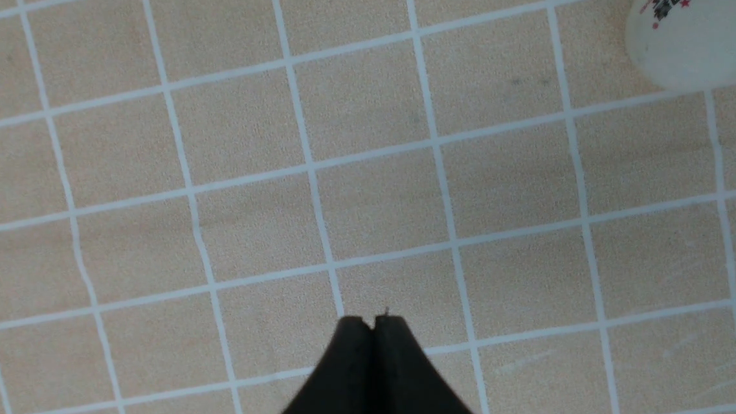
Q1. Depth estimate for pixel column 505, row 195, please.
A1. About 21.6 centimetres

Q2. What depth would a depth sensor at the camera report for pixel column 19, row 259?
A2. About 23.1 centimetres

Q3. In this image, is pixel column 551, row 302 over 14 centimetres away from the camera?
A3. Yes

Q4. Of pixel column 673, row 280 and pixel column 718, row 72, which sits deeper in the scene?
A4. Pixel column 673, row 280

